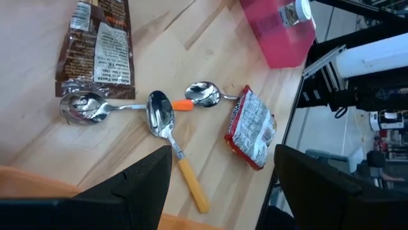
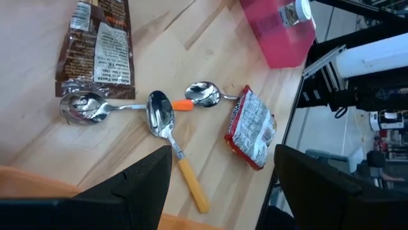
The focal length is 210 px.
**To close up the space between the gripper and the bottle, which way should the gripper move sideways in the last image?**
Right

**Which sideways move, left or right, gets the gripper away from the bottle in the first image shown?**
Left

